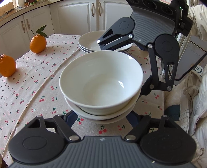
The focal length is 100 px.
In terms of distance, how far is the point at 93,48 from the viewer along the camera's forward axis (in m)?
0.325

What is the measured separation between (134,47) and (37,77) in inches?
14.61

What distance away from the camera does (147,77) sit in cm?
24.9

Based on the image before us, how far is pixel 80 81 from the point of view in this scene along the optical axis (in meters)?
0.150

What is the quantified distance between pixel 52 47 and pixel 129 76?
0.379 m

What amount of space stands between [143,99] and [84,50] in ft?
0.678

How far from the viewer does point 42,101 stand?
19.5cm

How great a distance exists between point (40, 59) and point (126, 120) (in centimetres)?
36.1

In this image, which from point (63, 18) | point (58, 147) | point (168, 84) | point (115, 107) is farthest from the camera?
point (63, 18)

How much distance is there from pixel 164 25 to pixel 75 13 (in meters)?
1.000

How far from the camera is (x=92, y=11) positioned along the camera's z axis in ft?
2.247

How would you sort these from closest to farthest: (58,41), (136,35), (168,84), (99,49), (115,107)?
(115,107), (168,84), (136,35), (99,49), (58,41)

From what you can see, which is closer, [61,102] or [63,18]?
[61,102]

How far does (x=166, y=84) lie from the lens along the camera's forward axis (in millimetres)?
120

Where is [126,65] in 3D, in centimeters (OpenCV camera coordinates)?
(3.7, -3.4, 14.4)

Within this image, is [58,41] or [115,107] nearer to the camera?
[115,107]

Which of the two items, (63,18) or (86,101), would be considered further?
(63,18)

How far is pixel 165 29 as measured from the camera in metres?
0.107

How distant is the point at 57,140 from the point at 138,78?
4.34 inches

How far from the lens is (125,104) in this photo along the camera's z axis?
3.93 inches

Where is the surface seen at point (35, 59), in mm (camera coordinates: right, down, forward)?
(-270, -111, 309)

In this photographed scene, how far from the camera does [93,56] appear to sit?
157 mm

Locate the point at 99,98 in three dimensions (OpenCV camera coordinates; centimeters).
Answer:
(-0.4, 1.8, 14.2)
